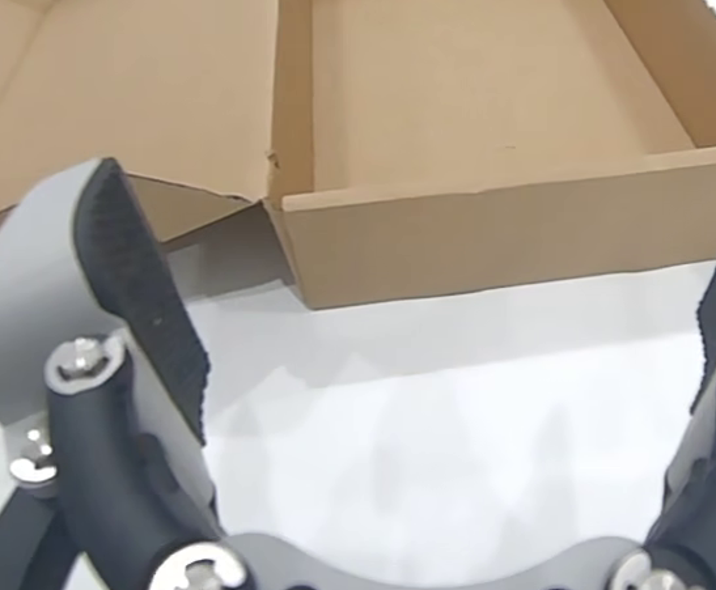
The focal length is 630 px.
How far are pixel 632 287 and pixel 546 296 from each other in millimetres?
39

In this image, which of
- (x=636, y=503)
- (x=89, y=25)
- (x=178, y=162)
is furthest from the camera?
(x=89, y=25)

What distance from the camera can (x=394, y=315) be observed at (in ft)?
0.93

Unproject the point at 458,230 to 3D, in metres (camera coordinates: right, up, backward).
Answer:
(0.040, 0.025, -0.246)

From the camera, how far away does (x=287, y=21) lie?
327 millimetres

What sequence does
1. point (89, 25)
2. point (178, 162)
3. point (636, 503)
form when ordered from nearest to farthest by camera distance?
point (636, 503) → point (178, 162) → point (89, 25)

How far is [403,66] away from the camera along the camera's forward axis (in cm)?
37.6

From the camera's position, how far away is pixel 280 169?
0.865 ft

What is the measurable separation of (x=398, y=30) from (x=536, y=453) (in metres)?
0.28

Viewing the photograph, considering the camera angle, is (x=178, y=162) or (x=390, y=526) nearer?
(x=390, y=526)

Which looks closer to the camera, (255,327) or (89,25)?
(255,327)

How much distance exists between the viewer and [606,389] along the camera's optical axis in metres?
0.25

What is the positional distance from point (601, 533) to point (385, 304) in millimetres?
123

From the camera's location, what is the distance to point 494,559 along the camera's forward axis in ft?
0.75

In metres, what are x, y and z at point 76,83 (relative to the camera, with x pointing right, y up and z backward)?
(-0.171, 0.127, -0.372)

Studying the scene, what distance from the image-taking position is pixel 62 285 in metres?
0.09

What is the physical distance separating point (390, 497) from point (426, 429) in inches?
1.11

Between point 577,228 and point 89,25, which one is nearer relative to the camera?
point 577,228

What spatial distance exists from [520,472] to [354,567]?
68mm

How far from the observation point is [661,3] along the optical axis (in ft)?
1.06

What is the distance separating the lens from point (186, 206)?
23.7 cm

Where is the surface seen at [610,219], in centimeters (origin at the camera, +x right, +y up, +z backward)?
(10.3, 3.0, -24.6)

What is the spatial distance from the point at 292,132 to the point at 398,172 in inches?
2.50
